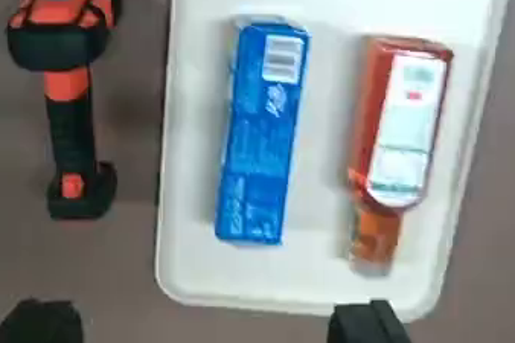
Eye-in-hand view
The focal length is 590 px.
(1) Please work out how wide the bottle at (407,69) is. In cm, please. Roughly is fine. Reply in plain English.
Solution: A gripper closing on the bottle at (407,69) needs an opening of about 6cm.
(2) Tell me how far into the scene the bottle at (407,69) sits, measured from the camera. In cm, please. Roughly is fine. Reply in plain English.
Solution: Measured from the camera, the bottle at (407,69) is 43cm away.
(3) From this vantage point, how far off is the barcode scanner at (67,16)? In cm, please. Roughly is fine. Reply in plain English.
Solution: Measured from the camera, the barcode scanner at (67,16) is 40cm away.
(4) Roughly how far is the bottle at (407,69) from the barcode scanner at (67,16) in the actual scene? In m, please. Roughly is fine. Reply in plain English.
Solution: A string stretched from the bottle at (407,69) to the barcode scanner at (67,16) would measure 0.24m.
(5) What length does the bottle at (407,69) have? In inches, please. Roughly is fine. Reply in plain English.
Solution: The span of the bottle at (407,69) along its longest direction is 8in.
